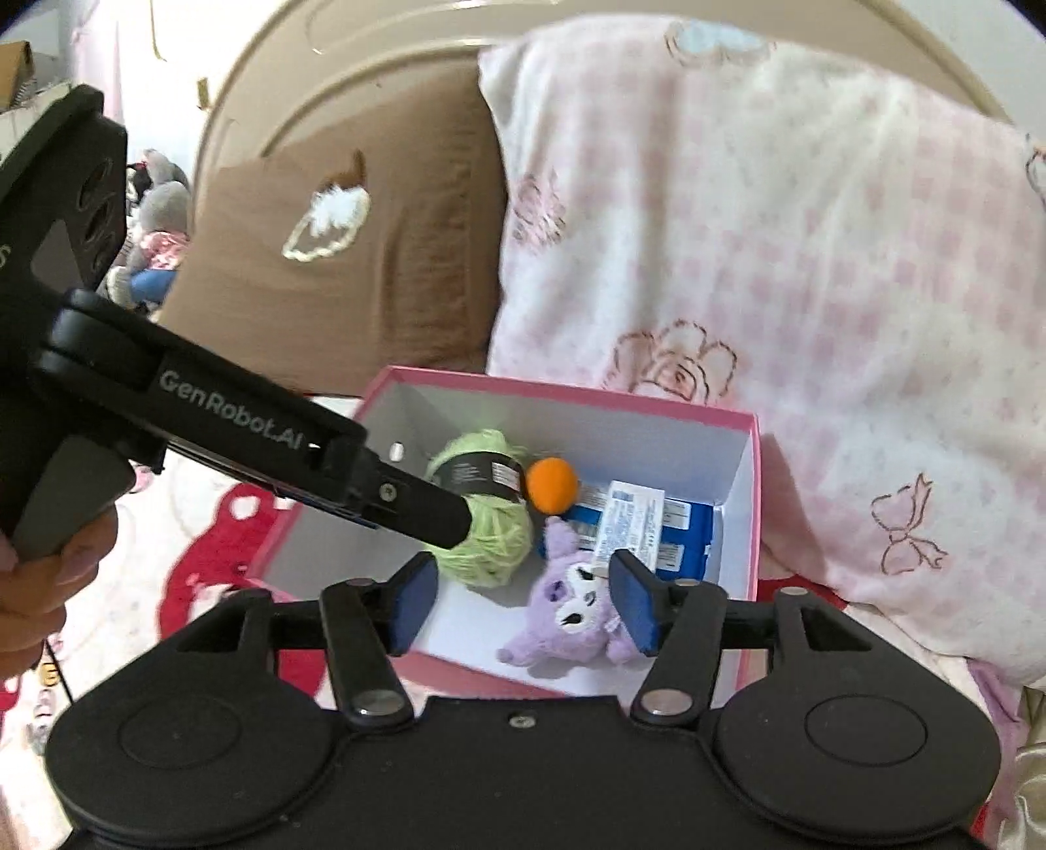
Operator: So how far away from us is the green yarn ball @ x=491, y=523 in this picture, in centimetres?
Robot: around 31.6 cm
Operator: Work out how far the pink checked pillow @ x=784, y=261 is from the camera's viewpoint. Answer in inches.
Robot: around 10.4 in
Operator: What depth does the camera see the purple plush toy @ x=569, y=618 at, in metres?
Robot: around 0.297 m
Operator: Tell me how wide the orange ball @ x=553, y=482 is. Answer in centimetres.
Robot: around 3.8 cm
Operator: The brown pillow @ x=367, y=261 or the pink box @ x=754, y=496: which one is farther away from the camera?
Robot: the brown pillow
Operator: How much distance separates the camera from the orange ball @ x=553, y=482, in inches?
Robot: around 13.7 in
